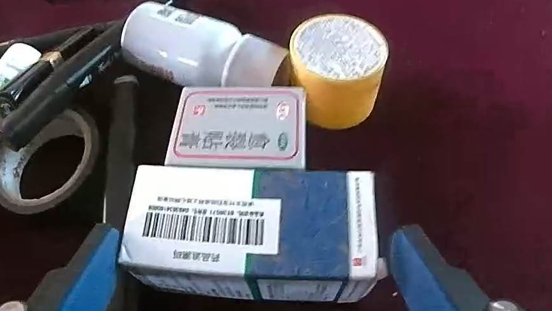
**Does a tool sliding straight from the yellow tape roll to the white bottle at pixel x=182, y=43 move toward the image's right edge?**
no

**Compared with the left side of the image, does the right side show less or more of the white bottle at pixel x=182, y=43?**
less

